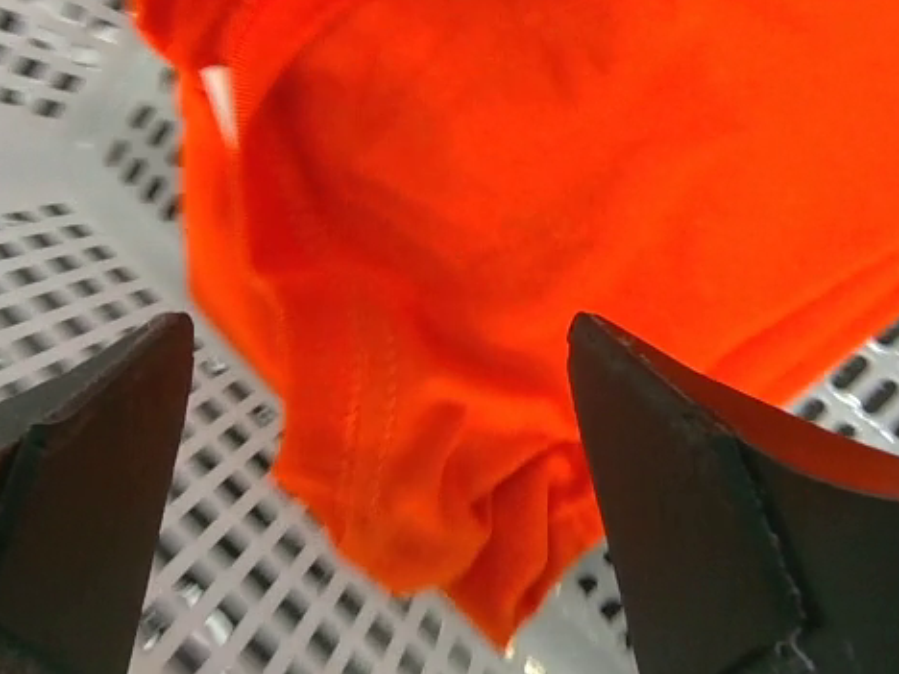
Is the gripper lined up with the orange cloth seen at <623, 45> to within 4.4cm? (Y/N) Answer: N
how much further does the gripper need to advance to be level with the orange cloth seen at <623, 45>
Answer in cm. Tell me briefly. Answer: 7.9cm forward.
